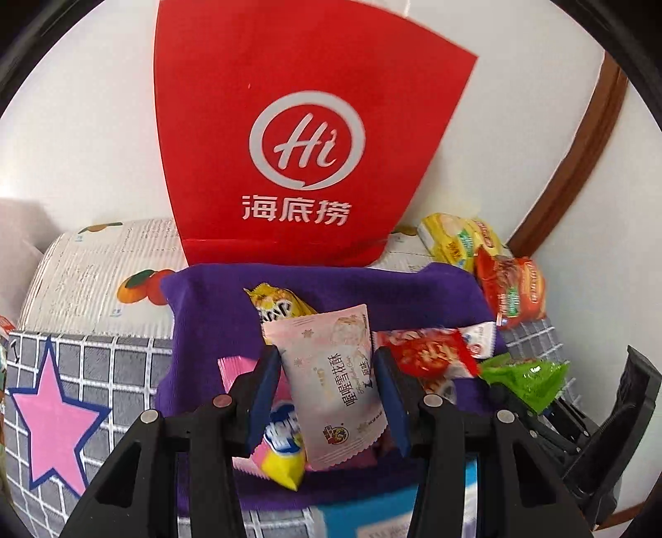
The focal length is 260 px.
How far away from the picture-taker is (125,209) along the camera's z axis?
266 millimetres

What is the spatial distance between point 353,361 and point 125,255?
31.0 centimetres

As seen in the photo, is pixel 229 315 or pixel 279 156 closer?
pixel 279 156

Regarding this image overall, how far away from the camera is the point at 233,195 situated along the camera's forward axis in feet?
0.631

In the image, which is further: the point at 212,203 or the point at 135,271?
the point at 135,271

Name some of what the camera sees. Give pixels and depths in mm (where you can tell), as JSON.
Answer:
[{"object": "yellow packet", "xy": [277, 305], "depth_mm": 188}, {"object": "pale pink snack packet", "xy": [334, 385], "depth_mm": 108}, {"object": "red packet", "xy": [429, 356], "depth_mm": 192}, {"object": "grey checked bedcover", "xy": [103, 365]}]

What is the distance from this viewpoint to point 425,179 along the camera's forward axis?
1.156 feet

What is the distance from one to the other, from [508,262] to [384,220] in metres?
0.210

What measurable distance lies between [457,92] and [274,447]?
284mm

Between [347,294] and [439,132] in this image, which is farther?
[347,294]

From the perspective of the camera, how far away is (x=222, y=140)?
0.148 m

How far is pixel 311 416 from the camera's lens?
0.105 m

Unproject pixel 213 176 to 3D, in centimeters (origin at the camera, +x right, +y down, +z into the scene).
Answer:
(-8.9, -8.7, 17.2)

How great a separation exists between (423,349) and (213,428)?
7.14 inches

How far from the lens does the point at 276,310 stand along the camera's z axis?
189mm

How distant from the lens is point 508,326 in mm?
293

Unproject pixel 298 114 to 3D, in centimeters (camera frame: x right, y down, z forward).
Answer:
(-1.9, -11.7, 14.2)

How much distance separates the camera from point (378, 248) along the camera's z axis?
28.7cm
